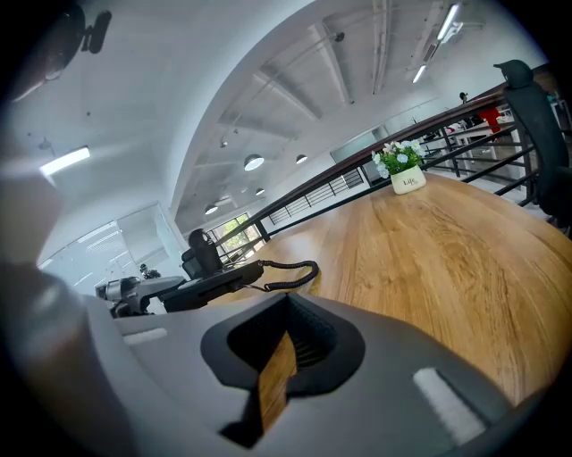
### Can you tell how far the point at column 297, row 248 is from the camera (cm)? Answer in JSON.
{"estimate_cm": 54.1}

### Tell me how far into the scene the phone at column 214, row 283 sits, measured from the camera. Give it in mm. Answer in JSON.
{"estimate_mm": 208}

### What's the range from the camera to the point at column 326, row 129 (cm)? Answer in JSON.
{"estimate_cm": 459.3}

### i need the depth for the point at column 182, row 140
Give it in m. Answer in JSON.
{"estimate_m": 1.371}

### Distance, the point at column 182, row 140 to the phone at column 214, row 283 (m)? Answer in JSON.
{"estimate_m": 2.151}

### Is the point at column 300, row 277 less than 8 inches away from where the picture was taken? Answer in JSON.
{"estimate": false}

